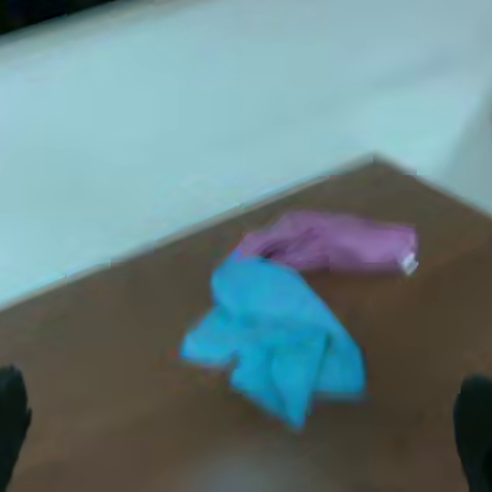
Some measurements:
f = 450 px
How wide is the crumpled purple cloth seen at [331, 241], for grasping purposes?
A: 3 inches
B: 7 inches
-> A
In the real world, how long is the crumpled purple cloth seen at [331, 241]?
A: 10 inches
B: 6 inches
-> A
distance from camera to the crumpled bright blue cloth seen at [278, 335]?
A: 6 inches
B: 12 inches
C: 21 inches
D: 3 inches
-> C
